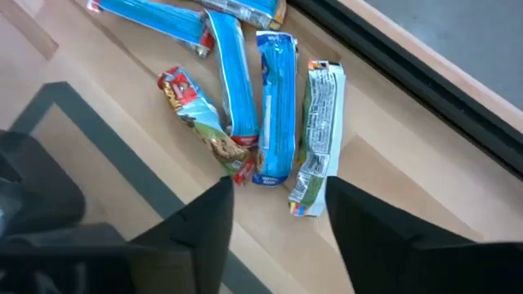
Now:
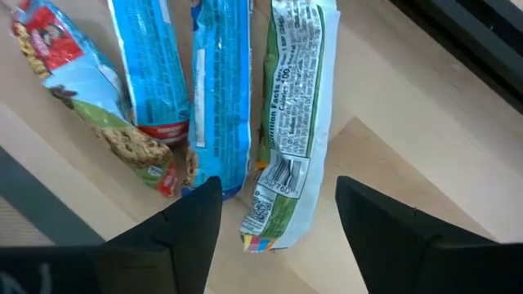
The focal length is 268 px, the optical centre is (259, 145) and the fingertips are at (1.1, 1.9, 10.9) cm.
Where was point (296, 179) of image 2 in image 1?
[322, 166]
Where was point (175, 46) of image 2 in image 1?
[252, 93]
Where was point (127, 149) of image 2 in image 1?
[223, 150]
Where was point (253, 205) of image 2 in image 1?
[297, 183]
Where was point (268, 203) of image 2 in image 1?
[306, 181]
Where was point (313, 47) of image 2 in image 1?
[331, 94]
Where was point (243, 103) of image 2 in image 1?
[291, 124]
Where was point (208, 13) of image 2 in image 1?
[273, 76]
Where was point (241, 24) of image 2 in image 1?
[291, 82]
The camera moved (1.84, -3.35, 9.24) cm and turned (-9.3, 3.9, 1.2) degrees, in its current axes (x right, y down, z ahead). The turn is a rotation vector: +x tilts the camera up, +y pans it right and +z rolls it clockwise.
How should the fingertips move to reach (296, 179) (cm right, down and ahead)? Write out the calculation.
In image 1: (322, 166)
Lens distortion: small
Corrected for the turn = (322, 166) rotated by (9.3, -3.9, -1.2) degrees = (303, 121)
Parallax in y = 121 - 179 = -58 px
Pixels from centre = 121 - 145 = -24 px
Depth = (focal length * move down - pixels from centre * move ahead) / parallax = (268 * (-3.35) - (-24) * 9.24) / (-58) = (-897.8 - (-221.76)) / (-58) = -676.04 / (-58) = 11.7 cm
Right of the camera = (x - centre x) * depth / focal length = (296 - 259) * 11.7 / 268 = 1.6 cm
Down from the camera = (y - centre y) * depth / focal length = (179 - 145) * 11.7 / 268 = 1.5 cm
From the fingertips = (right, down, depth) - fingertips = (1.6, 1.5, 11.7) - (1.1, 1.9, 10.9) = (0.5, -0.4, 0.8) cm
Between the fingers? maybe
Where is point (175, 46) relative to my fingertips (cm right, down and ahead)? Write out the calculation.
In image 1: (252, 93)
Lens distortion: small
Corrected for the turn = (252, 93) rotated by (9.3, -3.9, -1.2) degrees = (231, 46)
Parallax in x = 231 - 175 = 56 px
Pixels from centre = 231 - 259 = -28 px
Depth = (focal length * move right - pixels from centre * move ahead) / parallax = (268 * 1.84 - (-28) * 9.24) / 56 = (493.12 - (-258.72)) / 56 = 751.84 / 56 = 13.4 cm
Right of the camera = (x - centre x) * depth / focal length = (175 - 259) * 13.4 / 268 = -4.2 cm
Down from the camera = (y - centre y) * depth / focal length = (46 - 145) * 13.4 / 268 = -5.0 cm
From the fingertips = (right, down, depth) - fingertips = (-4.2, -5.0, 13.4) - (1.1, 1.9, 10.9) = (-5.3, -6.9, 2.5) cm
Between the fingers? no
